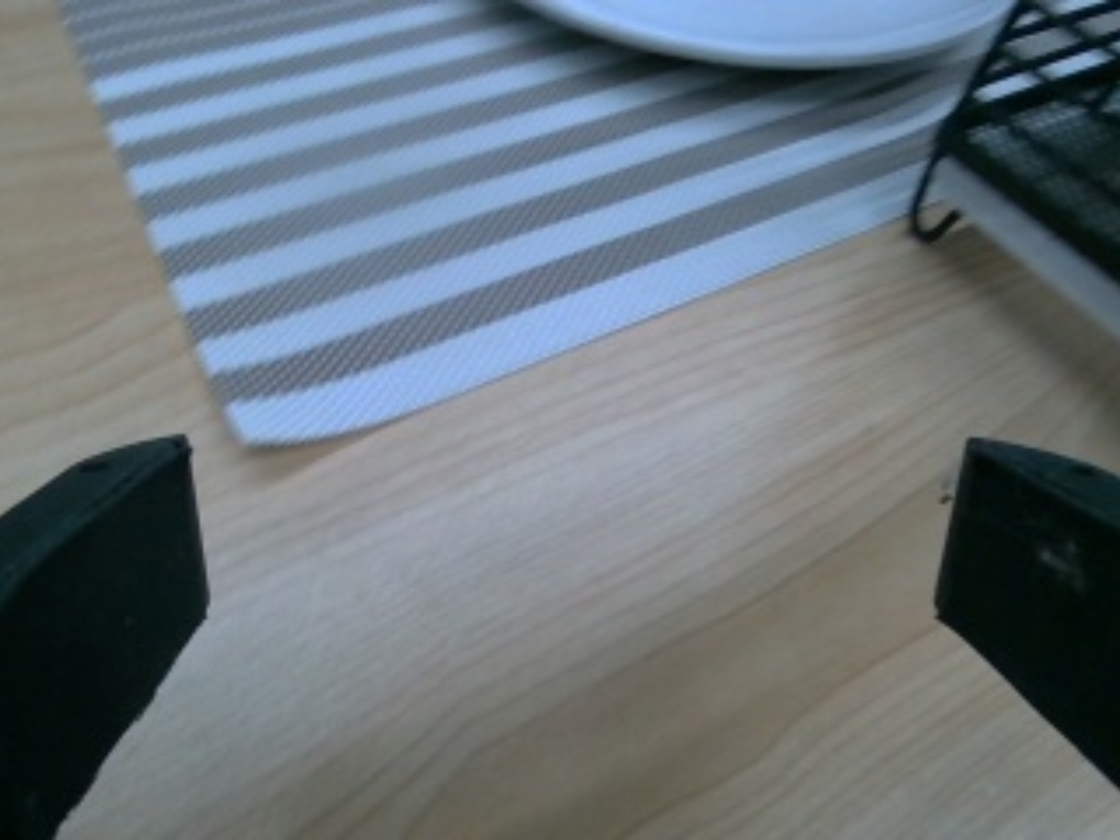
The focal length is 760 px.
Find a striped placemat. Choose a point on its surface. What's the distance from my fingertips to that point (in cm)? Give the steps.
Where the fingertips would meet: pixel (559, 471), depth: about 11.4 cm
Striped placemat: pixel (449, 183), depth: about 20.1 cm
Forward = object depth - fingertip depth = 20.1 - 11.4 = 8.7 cm
Right of the fingertips: about -2.2 cm
Down from the fingertips: about -7.0 cm
Straight-line distance = sqrt(forward^2 + right^2 + down^2) = sqrt(8.7^2 + (-2.2)^2 + (-7.0)^2) = 11.4 cm
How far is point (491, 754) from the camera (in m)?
0.123
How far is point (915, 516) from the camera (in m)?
0.151
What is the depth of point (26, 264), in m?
0.179
